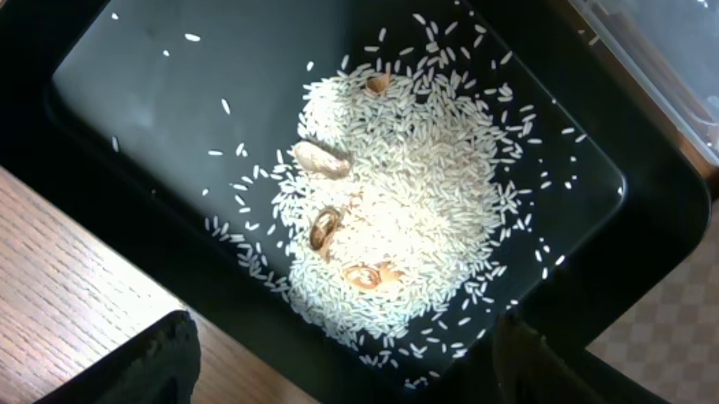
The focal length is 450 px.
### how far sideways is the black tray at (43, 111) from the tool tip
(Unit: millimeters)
Left 135 mm

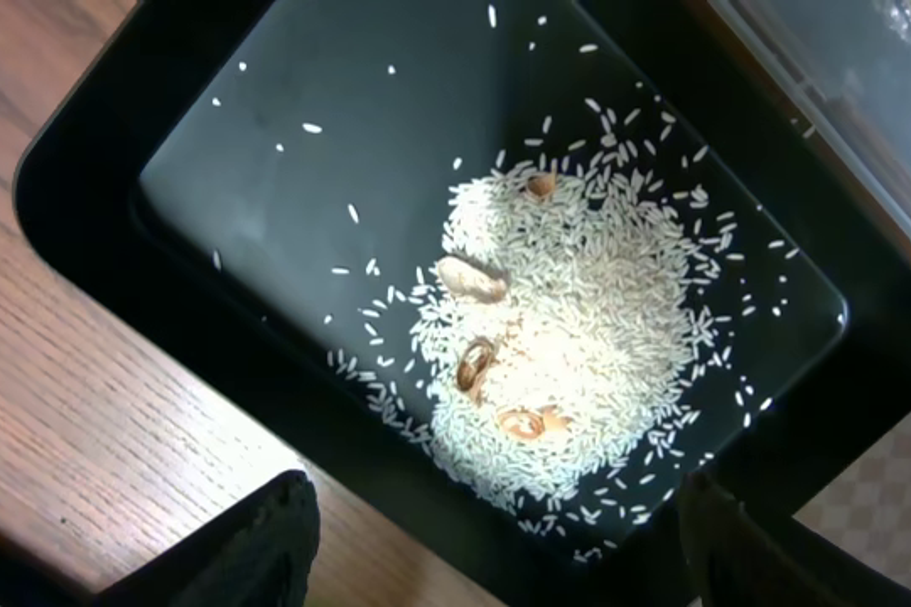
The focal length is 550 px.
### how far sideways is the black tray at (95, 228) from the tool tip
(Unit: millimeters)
Left 139 mm

